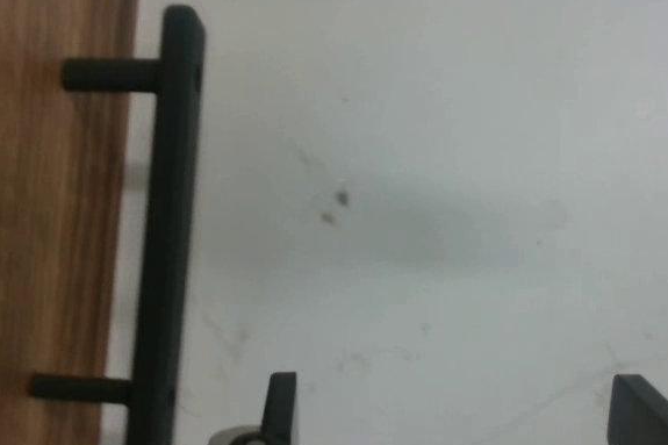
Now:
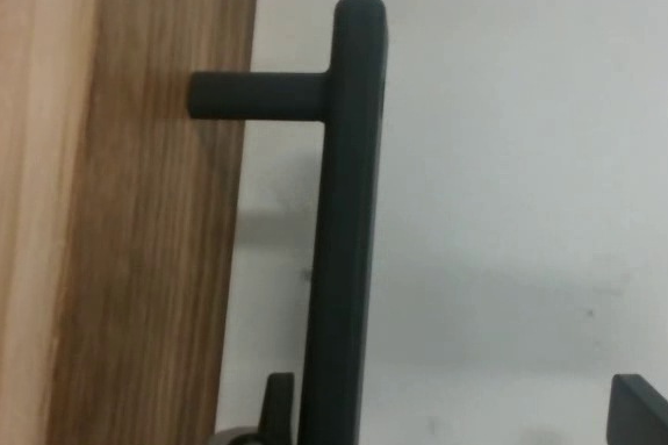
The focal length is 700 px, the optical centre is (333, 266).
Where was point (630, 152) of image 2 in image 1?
[571, 119]
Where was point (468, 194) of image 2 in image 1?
[450, 151]
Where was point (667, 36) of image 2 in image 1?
[599, 30]
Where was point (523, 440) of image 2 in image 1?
[491, 334]
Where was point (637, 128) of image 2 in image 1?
[576, 100]
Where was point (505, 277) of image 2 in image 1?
[478, 214]
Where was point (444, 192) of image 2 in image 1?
[431, 150]
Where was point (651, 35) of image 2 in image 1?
[587, 29]
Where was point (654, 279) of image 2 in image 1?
[587, 213]
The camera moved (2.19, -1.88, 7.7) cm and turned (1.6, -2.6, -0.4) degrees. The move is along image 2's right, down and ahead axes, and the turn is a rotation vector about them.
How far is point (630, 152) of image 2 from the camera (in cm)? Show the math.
Match in image 1: (571, 119)
Lens distortion: small
With the camera's turn undone = (571, 119) rotated by (-1.6, 2.6, 0.4) degrees = (607, 139)
Shift in x = 607 - 630 = -23 px
Pixels from centre = 607 - 333 = 274 px
Depth = (focal length * move right - pixels from centre * move ahead) / shift = (700 * 2.19 - 274 * 7.7) / (-23) = (1533 - 2109.8) / (-23) = -576.8 / (-23) = 25.1 cm
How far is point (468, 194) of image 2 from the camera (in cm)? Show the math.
Match in image 1: (450, 151)
Lens distortion: small
With the camera's turn undone = (450, 151) rotated by (-1.6, 2.6, 0.4) degrees = (483, 171)
Shift in y = 171 - 194 = -23 px
Pixels from centre = 171 - 266 = -95 px
Depth = (focal length * move down - pixels from centre * move ahead) / shift = (700 * (-1.88) - (-95) * 7.7) / (-23) = (-1316 - (-731.5)) / (-23) = -584.5 / (-23) = 25.4 cm
